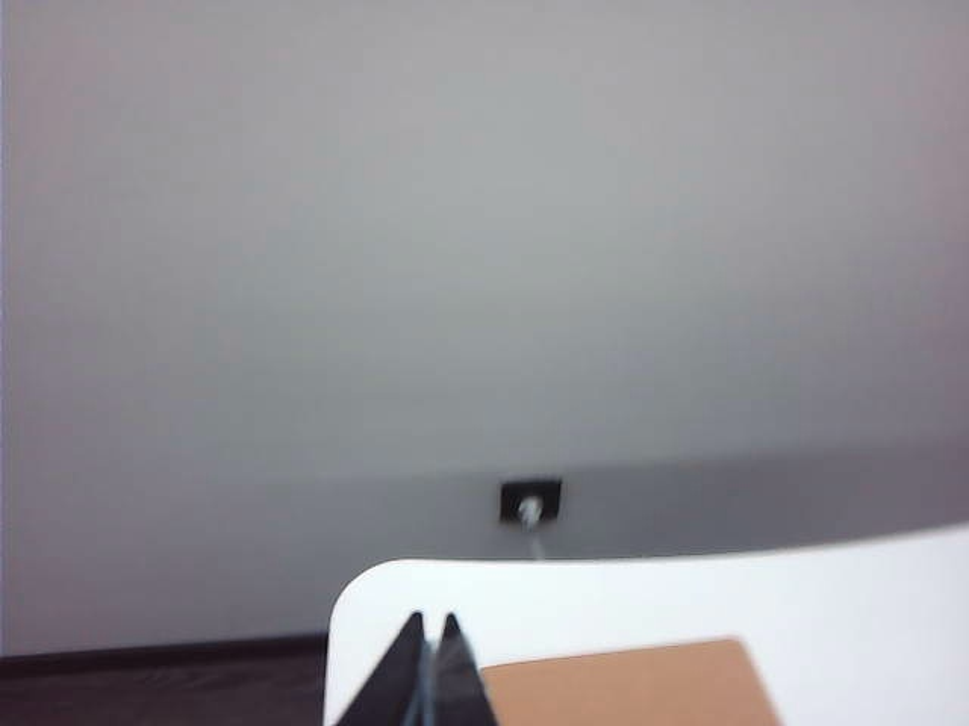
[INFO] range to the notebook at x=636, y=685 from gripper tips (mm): 403
